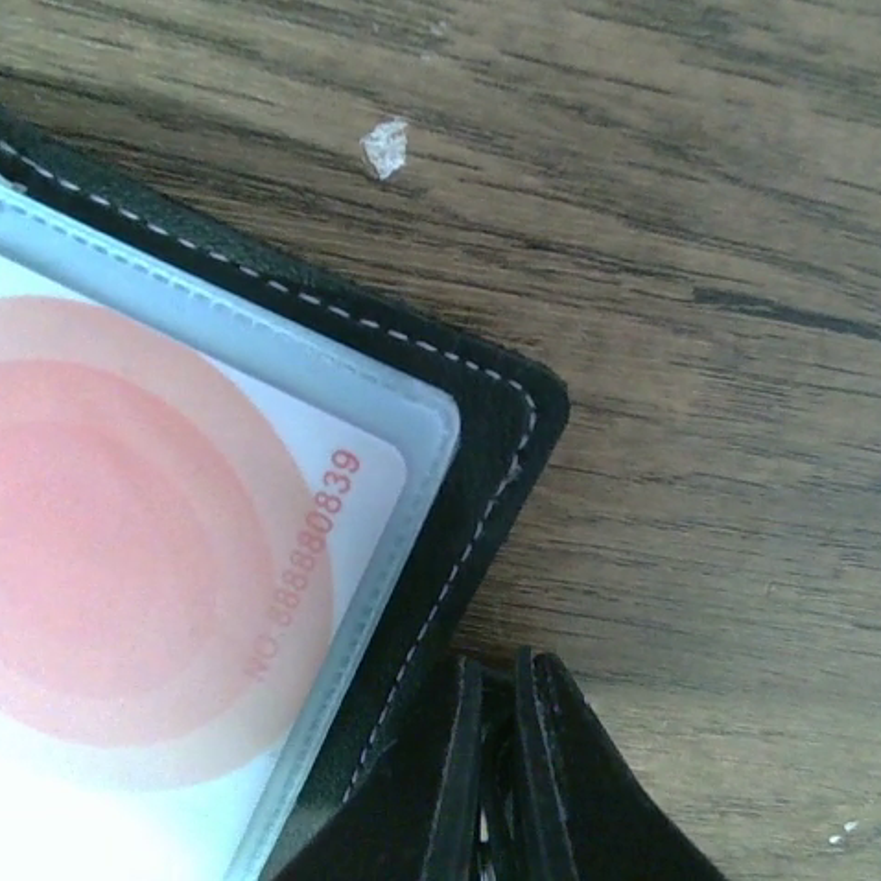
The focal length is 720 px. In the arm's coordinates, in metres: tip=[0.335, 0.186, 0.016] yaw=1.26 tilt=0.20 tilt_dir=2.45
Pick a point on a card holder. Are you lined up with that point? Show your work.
Card holder: at (297, 364)
Where the gripper would land: (496, 696)
Error right in the picture ~ -0.022 m
Error up in the picture ~ 0.045 m
Picture right, in the arm's axes = (cos(yaw), sin(yaw)) = (cos(1.26), sin(1.26)) = (0.306, 0.952)
Picture up, in the arm's axes = (-sin(yaw), cos(yaw)) = (-0.952, 0.306)
Move = error right * picture right + error up * picture up = -0.022 * (0.306, 0.952) + 0.045 * (-0.952, 0.306) = (-0.050, -0.007) m
New position = tip + move = (0.335, 0.186) + (-0.050, -0.007) = (0.285, 0.179) m
Length of the move = sqrt((-0.050)**2 + (-0.007)**2) = 0.050 m
Lined up (within 0.02 m)? 0.050 >= 0.02, so no
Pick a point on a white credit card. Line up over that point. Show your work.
White credit card: at (142, 531)
Where the gripper would land: (496, 696)
Error right in the picture ~ -0.039 m
Error up in the picture ~ 0.027 m
Picture right, in the arm's axes = (cos(yaw), sin(yaw)) = (cos(1.26), sin(1.26)) = (0.306, 0.952)
Picture up, in the arm's axes = (-sin(yaw), cos(yaw)) = (-0.952, 0.306)
Move = error right * picture right + error up * picture up = -0.039 * (0.306, 0.952) + 0.027 * (-0.952, 0.306) = (-0.038, -0.029) m
New position = tip + move = (0.335, 0.186) + (-0.038, -0.029) = (0.297, 0.157) m
Length of the move = sqrt((-0.038)**2 + (-0.029)**2) = 0.048 m
Lined up already (within 0.02 m)? 0.048 >= 0.02, so no
